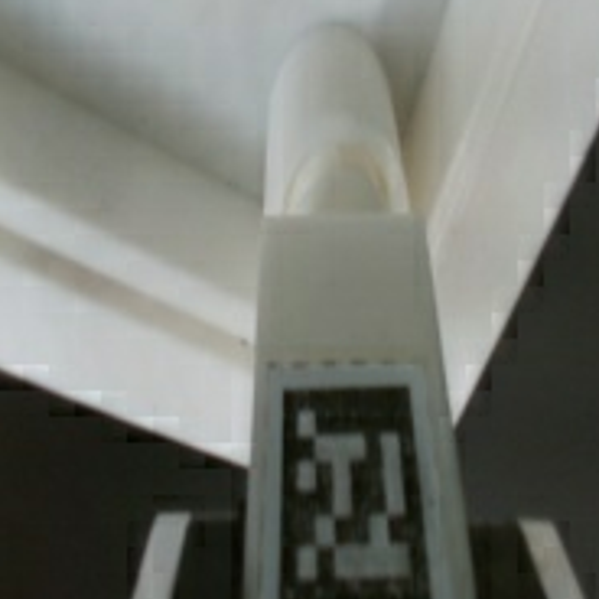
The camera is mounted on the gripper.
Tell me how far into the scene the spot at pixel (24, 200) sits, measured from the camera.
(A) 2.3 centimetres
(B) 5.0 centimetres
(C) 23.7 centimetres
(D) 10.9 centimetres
D

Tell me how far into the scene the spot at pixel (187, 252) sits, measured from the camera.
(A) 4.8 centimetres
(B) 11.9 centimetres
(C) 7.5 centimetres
B

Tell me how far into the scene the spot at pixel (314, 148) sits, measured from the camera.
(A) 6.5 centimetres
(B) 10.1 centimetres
B

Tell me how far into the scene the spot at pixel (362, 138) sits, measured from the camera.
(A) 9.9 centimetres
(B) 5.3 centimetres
A

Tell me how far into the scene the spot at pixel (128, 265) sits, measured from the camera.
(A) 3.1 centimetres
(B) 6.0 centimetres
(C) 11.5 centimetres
C

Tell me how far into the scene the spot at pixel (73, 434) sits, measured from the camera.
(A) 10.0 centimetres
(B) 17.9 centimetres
B

